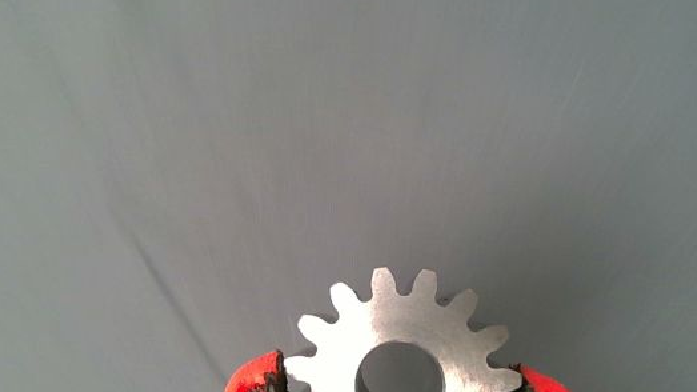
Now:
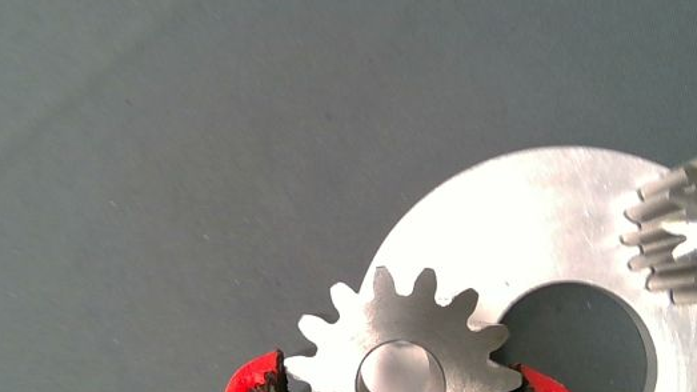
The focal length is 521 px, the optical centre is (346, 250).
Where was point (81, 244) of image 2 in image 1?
[418, 115]
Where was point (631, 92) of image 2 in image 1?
out of view
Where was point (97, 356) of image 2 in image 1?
[442, 228]
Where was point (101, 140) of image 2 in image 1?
[435, 9]
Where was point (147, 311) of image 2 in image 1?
[495, 181]
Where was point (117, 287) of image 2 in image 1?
[461, 157]
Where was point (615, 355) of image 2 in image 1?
out of view
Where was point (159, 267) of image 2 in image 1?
[506, 136]
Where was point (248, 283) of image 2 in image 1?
[609, 150]
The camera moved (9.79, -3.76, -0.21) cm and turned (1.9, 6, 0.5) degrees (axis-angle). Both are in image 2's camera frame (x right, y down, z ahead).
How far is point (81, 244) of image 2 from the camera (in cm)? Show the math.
In image 1: (418, 115)
Lens distortion: small
With the camera's turn undone = (418, 115) rotated by (-1.9, -6, -0.5) degrees = (362, 134)
Disparity in x = 362 - 81 = 281 px
Pixels from centre = 362 - 346 = 16 px
Depth = (focal length * move right - pixels from centre * move ahead) / disparity = (521 * 9.79 - 16 * (-0.21)) / 281 = (5100.59 - (-3.36)) / 281 = 5103.95 / 281 = 18.2 cm
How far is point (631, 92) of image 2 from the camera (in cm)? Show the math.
In image 1: out of view, so can't triangulate
Depth by eye ~ 16.9 cm
